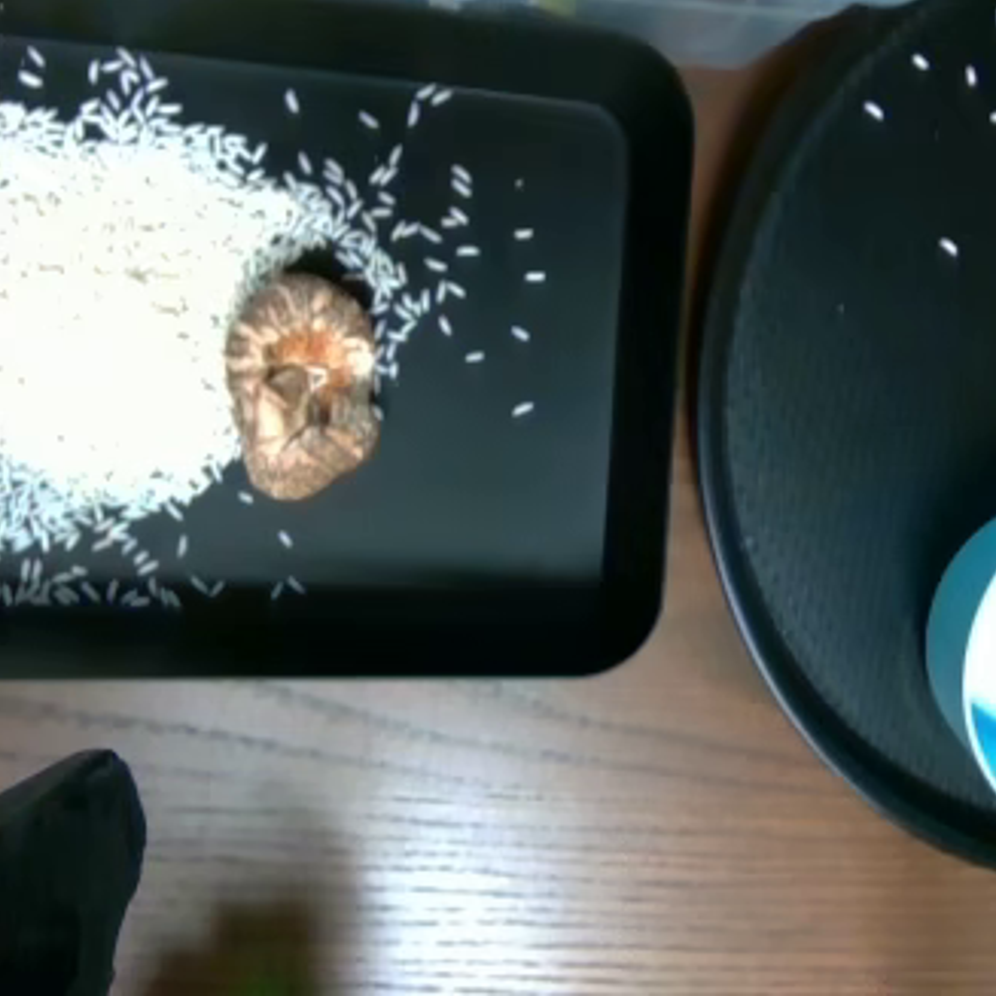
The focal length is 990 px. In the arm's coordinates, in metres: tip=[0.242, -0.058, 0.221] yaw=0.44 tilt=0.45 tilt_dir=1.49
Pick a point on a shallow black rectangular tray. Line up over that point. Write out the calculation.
Shallow black rectangular tray: at (482, 565)
Where the gripper would land: (439, 505)
Offset right in the picture ~ 0.015 m
Offset up in the picture ~ -0.020 m
Picture right, in the arm's axes = (cos(yaw), sin(yaw)) = (cos(0.44), sin(0.44)) = (0.905, 0.426)
Picture up, in the arm's axes = (-sin(yaw), cos(yaw)) = (-0.426, 0.905)
Move = offset right * picture right + offset up * picture up = 0.015 * (0.905, 0.426) + (-0.020) * (-0.426, 0.905) = (0.022, -0.012) m
Goal = tip + move = (0.242, -0.058) + (0.022, -0.012) = (0.264, -0.070) m
Distance to move = sqrt(0.022**2 + (-0.012)**2) = 0.025 m
Lined up already (within 0.02 m)? 0.025 >= 0.02, so no
